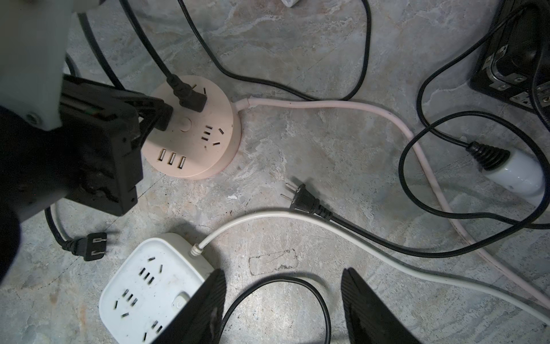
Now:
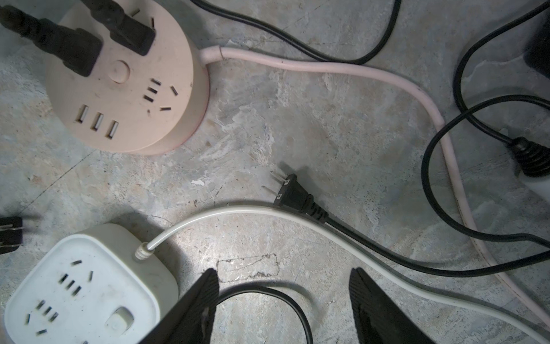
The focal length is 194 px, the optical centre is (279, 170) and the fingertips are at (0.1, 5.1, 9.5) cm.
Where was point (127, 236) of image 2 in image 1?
[182, 241]
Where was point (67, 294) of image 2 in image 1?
[144, 284]
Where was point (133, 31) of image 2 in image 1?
[195, 98]
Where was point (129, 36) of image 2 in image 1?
[193, 101]
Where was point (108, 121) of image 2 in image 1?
[178, 157]
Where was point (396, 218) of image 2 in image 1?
[387, 213]
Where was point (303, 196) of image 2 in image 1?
[311, 200]
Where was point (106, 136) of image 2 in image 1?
[177, 168]
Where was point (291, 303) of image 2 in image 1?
[311, 288]
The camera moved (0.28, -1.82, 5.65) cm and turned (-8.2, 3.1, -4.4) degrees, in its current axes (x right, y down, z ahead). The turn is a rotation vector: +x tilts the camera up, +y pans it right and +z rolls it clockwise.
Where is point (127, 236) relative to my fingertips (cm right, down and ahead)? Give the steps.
Same point in image 1: (182, 241)
Lens distortion: small
Corrected for the turn = (182, 241) rotated by (8.2, -3.1, 4.4) degrees = (168, 205)
Disparity in x = 168 - 127 = 41 px
Pixels from centre = 168 - 279 = -111 px
Depth = (focal length · move right - pixels from centre · move ahead) / disparity = (194 · 0.28 - (-111) · 5.65) / 41 = (54.32 - (-627.15)) / 41 = 681.47 / 41 = 16.6 cm
Right of the camera ≈ -13.1 cm
Down from the camera ≈ 5.3 cm
From the fingertips = (right, down, depth) - fingertips = (-13.1, 5.3, 16.6) - (0.1, 5.1, 9.5) = (-13.2, 0.2, 7.1) cm
Between the fingers? no
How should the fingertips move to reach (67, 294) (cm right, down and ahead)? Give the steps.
Same point in image 1: (144, 284)
Lens distortion: small
Corrected for the turn = (144, 284) rotated by (8.2, -3.1, 4.4) degrees = (130, 243)
Disparity in x = 130 - 67 = 63 px
Pixels from centre = 130 - 279 = -149 px
Depth = (focal length · move right - pixels from centre · move ahead) / disparity = (194 · 0.28 - (-149) · 5.65) / 63 = (54.32 - (-841.85)) / 63 = 896.17 / 63 = 14.2 cm
Right of the camera ≈ -15.6 cm
Down from the camera ≈ 8.5 cm
From the fingertips = (right, down, depth) - fingertips = (-15.6, 8.5, 14.2) - (0.1, 5.1, 9.5) = (-15.7, 3.4, 4.7) cm
Between the fingers? no
